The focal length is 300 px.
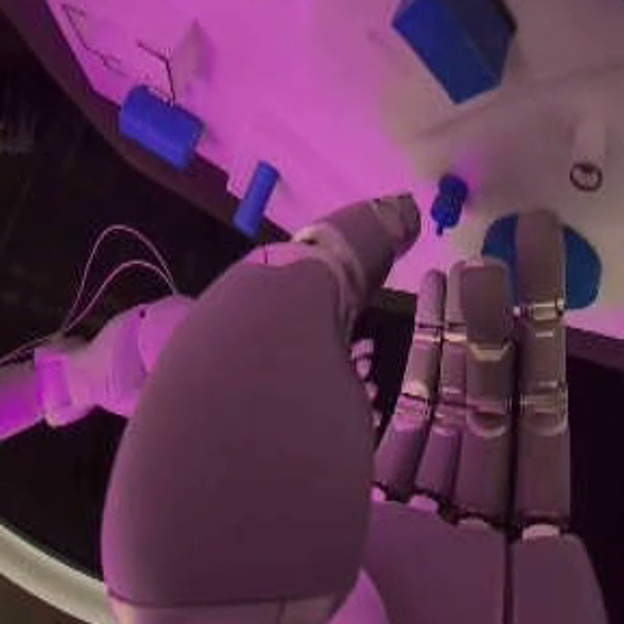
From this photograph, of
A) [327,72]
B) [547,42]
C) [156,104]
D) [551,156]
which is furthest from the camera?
[156,104]

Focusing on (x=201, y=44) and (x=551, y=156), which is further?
(x=201, y=44)

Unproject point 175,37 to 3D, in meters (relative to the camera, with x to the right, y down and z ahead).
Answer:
(-0.061, -0.094, 0.100)

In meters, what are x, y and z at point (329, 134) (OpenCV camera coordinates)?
(0.007, -0.068, 0.130)

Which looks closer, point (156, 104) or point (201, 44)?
point (201, 44)

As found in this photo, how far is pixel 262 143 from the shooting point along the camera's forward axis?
172 mm

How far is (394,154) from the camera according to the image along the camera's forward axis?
11.7 centimetres

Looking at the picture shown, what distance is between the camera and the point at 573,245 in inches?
3.41

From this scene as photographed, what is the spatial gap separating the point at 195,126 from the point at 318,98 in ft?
0.40

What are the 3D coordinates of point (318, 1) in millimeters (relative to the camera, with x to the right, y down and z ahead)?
(0, -72, 67)

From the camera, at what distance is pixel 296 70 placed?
0.10 m

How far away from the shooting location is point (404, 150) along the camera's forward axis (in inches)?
4.36

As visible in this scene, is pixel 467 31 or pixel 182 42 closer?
pixel 467 31

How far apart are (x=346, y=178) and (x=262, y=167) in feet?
0.17

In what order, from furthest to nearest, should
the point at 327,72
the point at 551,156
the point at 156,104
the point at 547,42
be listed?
the point at 156,104 → the point at 327,72 → the point at 551,156 → the point at 547,42

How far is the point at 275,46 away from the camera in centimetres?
9.4

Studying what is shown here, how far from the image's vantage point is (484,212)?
0.12m

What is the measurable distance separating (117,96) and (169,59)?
0.539ft

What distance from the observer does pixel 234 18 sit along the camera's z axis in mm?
89

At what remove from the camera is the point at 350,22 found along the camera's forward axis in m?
0.07

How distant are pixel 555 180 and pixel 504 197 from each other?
0.089 feet

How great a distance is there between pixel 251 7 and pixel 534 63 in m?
0.09

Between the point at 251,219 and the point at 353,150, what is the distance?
73 mm
